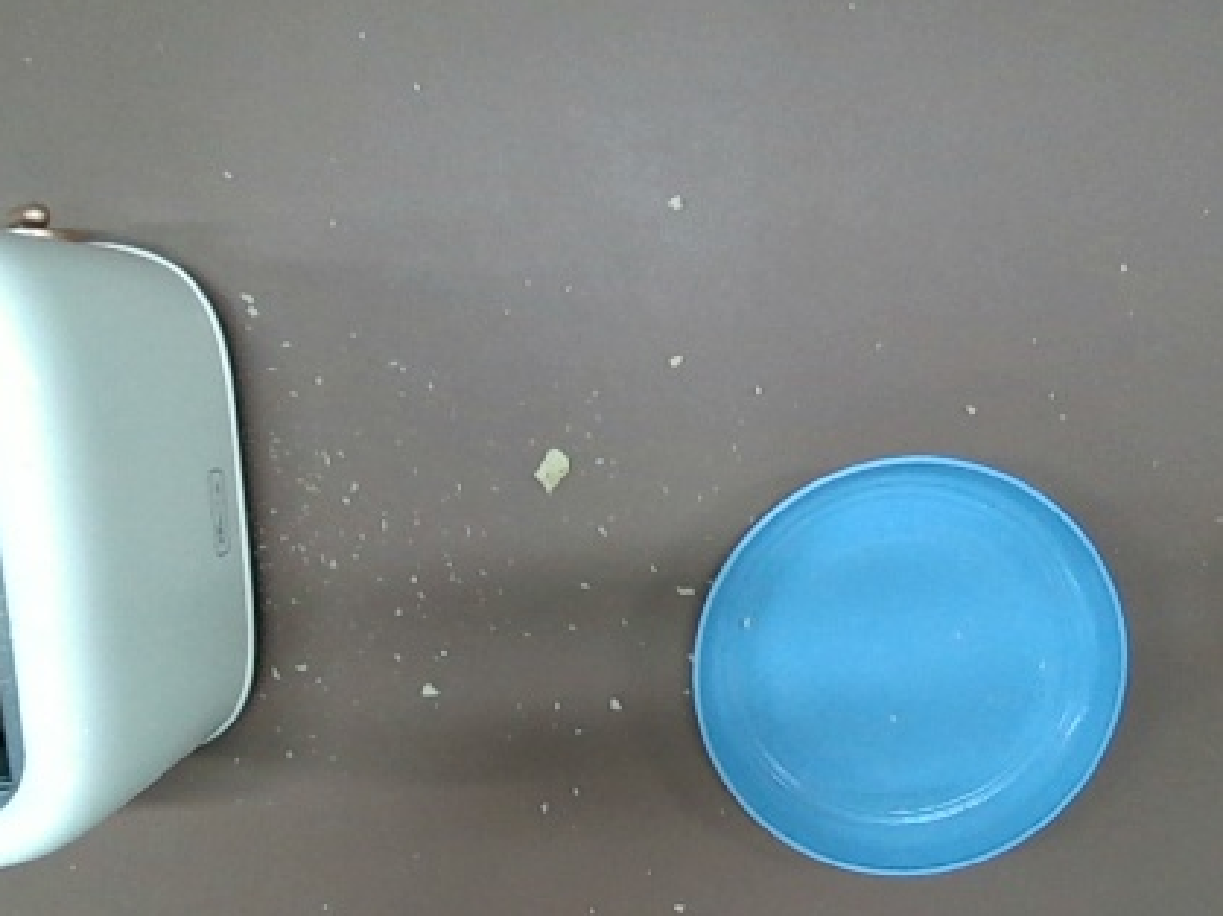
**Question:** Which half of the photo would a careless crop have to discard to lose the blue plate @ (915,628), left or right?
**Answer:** right

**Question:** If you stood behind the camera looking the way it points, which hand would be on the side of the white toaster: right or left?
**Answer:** left

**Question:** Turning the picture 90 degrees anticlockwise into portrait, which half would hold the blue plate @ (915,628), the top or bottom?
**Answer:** top

